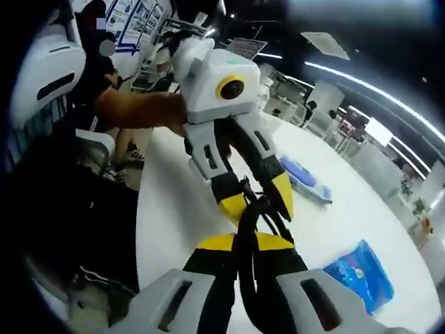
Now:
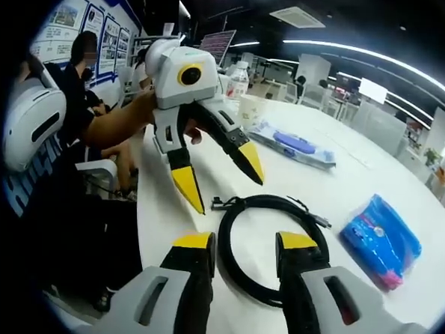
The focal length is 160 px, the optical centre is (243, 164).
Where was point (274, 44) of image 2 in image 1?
[295, 63]
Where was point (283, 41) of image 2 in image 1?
[305, 63]
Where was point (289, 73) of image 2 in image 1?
[302, 94]
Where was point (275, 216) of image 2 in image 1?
hidden
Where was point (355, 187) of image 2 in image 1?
[344, 227]
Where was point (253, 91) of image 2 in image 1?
hidden
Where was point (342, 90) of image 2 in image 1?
[348, 124]
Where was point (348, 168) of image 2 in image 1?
[342, 208]
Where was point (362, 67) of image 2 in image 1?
[374, 106]
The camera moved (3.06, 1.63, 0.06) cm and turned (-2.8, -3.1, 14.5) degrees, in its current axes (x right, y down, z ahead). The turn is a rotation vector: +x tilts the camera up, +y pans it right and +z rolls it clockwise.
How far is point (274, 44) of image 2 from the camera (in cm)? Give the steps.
Match in image 1: (295, 63)
Lens distortion: too large to triangulate
Estimated depth ≈ 406.5 cm
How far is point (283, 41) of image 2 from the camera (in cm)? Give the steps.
Match in image 1: (305, 63)
Lens distortion: too large to triangulate
Estimated depth ≈ 372.5 cm
